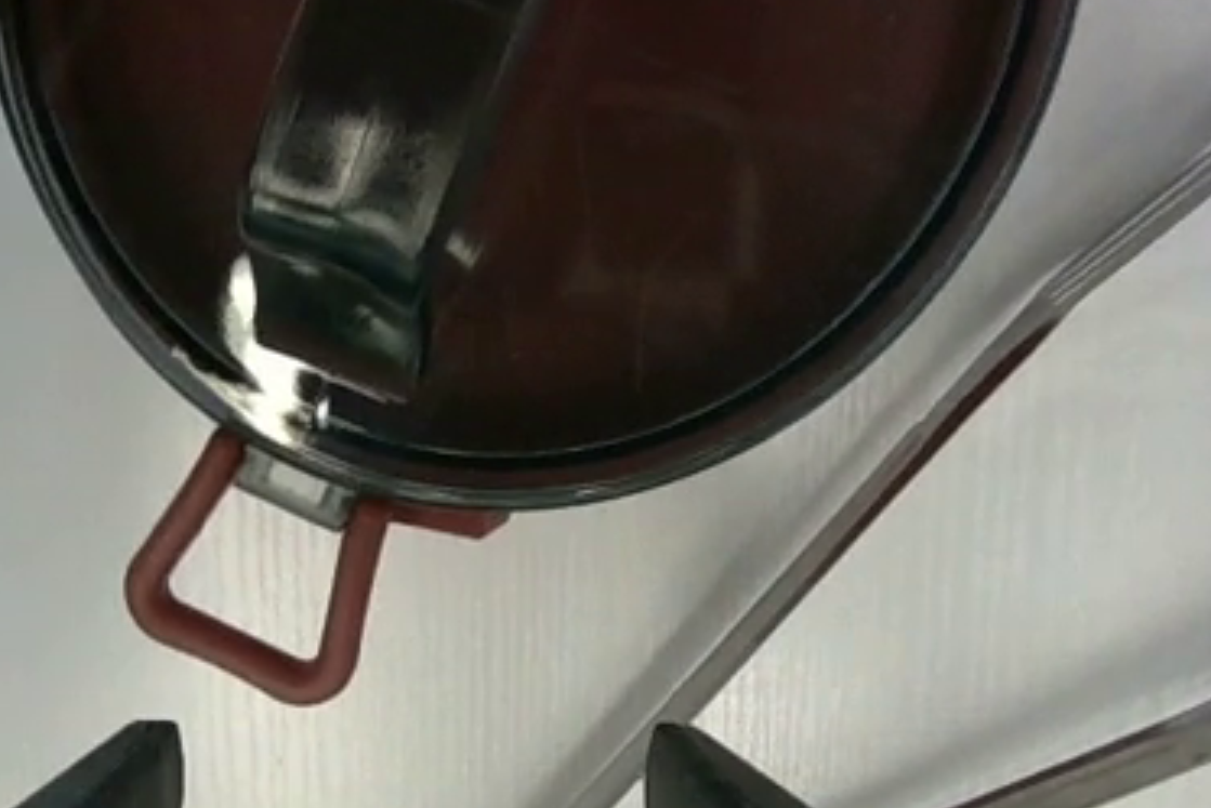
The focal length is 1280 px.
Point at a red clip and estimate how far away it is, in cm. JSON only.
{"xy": [251, 579], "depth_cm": 30.9}
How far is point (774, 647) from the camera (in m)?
0.29
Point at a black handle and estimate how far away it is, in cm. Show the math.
Location: (384, 89)
Opposite edges: (298, 26), (499, 99)
Size in the image = √((499 − 298)² + (99 − 26)²) = 214 px
True size ≈ 2.2 cm
Distance from the camera = focal length × true size / size in the image = 1280 × 2.2 / 214 = 13.2 cm
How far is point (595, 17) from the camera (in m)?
0.17
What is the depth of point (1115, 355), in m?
0.26
